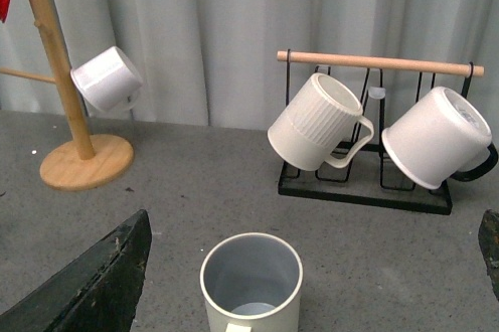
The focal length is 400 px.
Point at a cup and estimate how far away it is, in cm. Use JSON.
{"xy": [252, 272], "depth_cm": 37.9}
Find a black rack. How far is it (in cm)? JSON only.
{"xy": [377, 185], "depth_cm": 55.5}
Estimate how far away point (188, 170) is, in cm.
59.1
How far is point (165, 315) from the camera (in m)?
0.390
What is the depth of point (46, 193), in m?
0.547
